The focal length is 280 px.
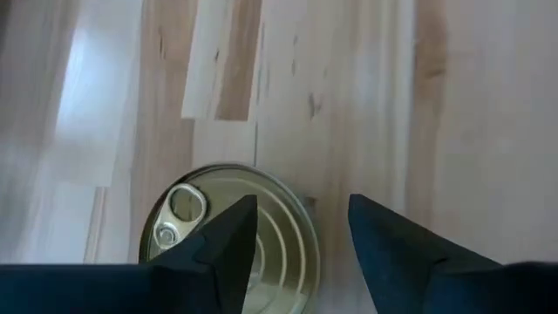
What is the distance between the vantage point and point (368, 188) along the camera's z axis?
5.75 inches

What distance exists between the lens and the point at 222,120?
0.554 ft

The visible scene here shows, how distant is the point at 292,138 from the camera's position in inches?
6.22

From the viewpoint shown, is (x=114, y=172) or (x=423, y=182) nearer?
(x=423, y=182)

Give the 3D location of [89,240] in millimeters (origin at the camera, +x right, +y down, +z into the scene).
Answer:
(-122, 52, 179)

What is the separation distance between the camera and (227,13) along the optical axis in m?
0.177

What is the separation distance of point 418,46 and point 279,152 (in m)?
0.093

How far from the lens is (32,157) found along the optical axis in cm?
19.8

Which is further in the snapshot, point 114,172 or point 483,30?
point 114,172

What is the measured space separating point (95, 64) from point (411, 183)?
0.713 ft

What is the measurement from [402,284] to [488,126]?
10.9 cm

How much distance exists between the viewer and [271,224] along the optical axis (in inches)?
5.12

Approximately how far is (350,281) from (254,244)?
0.072 m

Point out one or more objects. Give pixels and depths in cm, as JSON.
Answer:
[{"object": "gold-lidded tin", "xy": [277, 234], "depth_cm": 13.0}, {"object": "bench", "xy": [472, 104], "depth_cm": 14.0}]

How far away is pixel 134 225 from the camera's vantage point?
173 mm

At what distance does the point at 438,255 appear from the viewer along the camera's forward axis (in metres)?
0.062

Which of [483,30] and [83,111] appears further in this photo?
[83,111]

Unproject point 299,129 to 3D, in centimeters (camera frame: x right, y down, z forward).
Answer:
(1.0, -1.7, 15.8)
